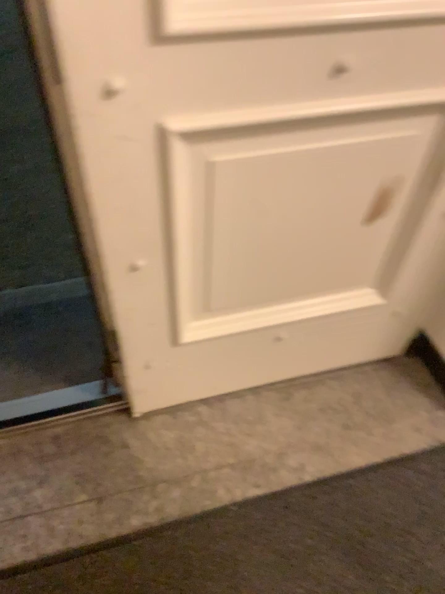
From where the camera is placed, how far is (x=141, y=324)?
111 centimetres

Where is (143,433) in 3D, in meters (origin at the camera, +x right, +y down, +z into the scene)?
(-0.22, 0.40, 1.37)

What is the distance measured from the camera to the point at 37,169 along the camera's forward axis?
244 centimetres

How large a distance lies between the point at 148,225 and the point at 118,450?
0.72m

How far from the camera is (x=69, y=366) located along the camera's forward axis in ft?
4.87

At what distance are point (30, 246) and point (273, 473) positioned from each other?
4.55 ft

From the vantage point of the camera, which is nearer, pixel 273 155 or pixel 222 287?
pixel 273 155

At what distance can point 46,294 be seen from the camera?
68.1 inches

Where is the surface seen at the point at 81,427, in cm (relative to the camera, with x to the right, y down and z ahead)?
(-40, 38, 137)

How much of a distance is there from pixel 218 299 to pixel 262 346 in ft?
0.86

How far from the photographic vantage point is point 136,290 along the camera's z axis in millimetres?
1017

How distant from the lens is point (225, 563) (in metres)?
1.15

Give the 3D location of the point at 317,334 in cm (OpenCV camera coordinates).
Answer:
(27, 12, 137)

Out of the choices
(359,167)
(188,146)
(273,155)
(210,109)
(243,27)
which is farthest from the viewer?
(359,167)

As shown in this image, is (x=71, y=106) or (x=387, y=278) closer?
(x=71, y=106)

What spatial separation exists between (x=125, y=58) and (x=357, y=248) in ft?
2.27

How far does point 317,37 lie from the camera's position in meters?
0.72

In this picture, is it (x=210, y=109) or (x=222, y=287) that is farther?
(x=222, y=287)

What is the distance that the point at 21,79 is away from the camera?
10.1 ft

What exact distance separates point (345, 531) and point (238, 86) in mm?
1062

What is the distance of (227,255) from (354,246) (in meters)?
0.32

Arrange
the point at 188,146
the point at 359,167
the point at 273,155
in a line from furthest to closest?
the point at 359,167 → the point at 273,155 → the point at 188,146

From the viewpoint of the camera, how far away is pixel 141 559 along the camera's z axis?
3.76ft
